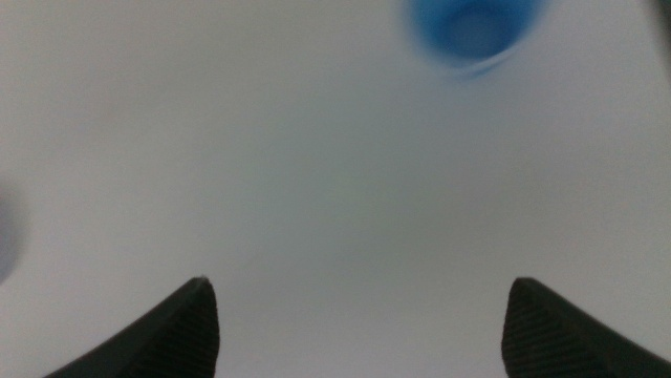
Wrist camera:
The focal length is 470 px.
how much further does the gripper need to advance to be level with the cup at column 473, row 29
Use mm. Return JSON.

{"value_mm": 227}

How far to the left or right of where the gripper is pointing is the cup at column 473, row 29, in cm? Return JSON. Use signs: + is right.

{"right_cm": 8.3}

